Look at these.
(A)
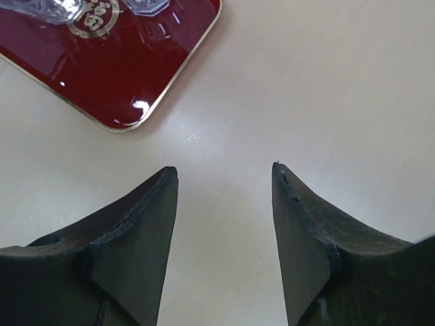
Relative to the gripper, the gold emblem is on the left.
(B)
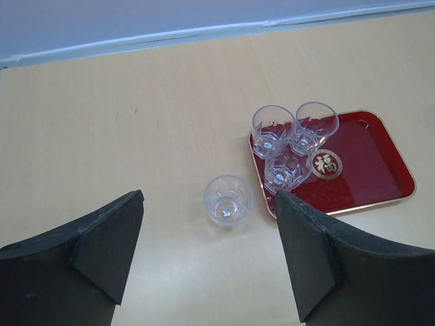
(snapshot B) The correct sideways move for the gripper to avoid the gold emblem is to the left.
